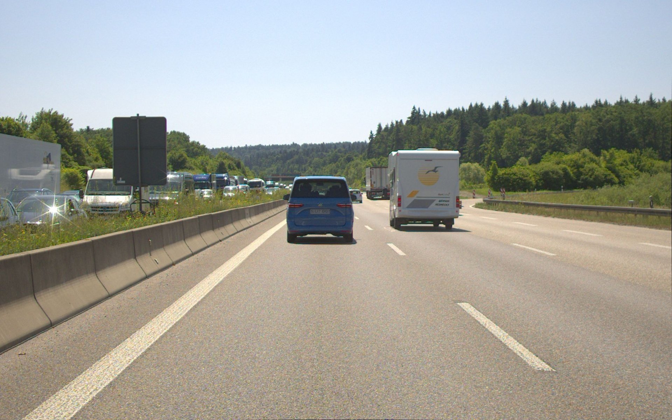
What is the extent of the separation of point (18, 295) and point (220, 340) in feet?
6.70

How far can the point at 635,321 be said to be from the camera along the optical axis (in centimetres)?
1340

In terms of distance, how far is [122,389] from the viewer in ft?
28.6

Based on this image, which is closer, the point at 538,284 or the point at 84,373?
the point at 84,373

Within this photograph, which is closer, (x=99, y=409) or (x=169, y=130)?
(x=99, y=409)

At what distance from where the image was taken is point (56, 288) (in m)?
13.3

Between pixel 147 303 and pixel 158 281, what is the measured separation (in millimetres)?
3301

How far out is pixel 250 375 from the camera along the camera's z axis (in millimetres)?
9530

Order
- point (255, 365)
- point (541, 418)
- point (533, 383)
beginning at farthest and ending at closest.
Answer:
point (255, 365) > point (533, 383) > point (541, 418)

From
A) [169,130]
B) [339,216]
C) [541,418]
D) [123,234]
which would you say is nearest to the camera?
[541,418]

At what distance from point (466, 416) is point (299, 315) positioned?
6147 millimetres

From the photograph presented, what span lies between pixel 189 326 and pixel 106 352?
6.85 feet

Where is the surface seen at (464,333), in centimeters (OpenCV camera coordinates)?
(135, 130, 1230)

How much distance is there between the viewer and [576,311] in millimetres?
14521

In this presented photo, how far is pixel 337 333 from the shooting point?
1212 cm

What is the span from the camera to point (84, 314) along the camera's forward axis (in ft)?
45.1

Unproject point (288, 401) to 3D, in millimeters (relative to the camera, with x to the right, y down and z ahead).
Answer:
(-309, 1336, 8234)

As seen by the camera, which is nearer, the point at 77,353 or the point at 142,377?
the point at 142,377

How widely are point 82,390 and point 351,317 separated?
5.43 metres

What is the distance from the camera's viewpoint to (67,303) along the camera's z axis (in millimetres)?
13424

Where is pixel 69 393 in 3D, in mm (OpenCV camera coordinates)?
(-1888, 1332, 8573)

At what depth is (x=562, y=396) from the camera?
860cm

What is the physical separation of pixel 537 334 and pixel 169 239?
1163cm
